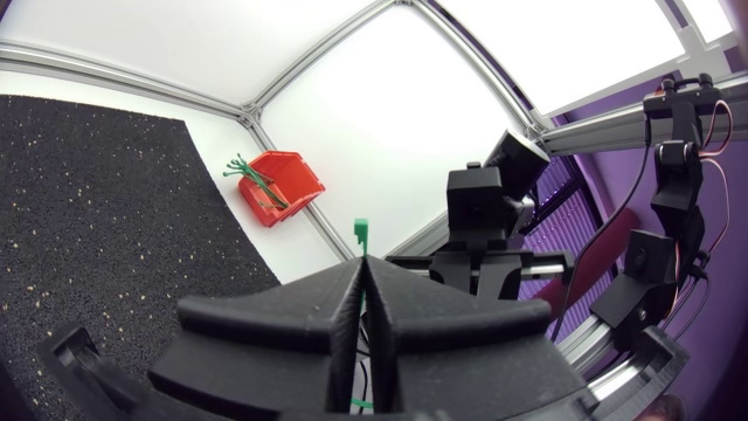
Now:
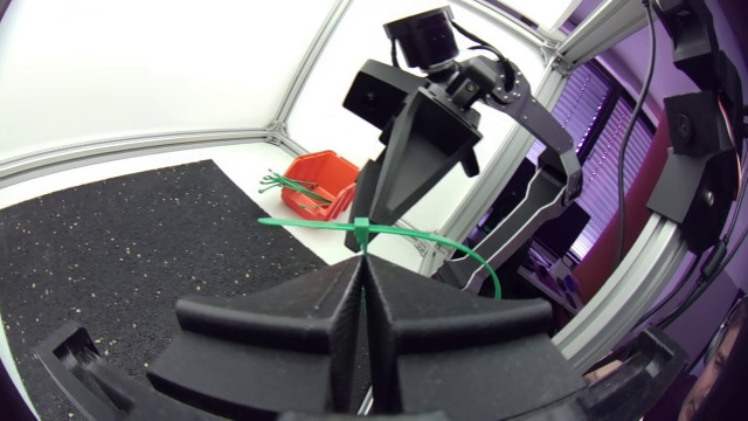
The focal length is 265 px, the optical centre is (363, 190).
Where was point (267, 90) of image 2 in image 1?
[258, 72]
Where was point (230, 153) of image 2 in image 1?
[202, 121]
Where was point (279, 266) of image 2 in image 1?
[223, 255]
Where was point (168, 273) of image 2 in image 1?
[115, 231]
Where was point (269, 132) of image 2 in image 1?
[243, 113]
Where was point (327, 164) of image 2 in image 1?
[290, 165]
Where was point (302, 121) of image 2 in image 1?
[280, 115]
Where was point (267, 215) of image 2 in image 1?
[221, 199]
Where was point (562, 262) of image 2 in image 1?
hidden
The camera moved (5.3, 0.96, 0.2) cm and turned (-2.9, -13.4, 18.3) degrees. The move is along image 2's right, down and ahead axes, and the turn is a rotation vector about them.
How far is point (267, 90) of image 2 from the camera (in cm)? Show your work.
Same point in image 1: (258, 72)
Lens distortion: too large to triangulate
Depth by eye ~ 81.9 cm
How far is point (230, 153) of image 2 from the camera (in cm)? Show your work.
Same point in image 1: (202, 121)
Lens distortion: too large to triangulate
Depth by eye ~ 71.4 cm
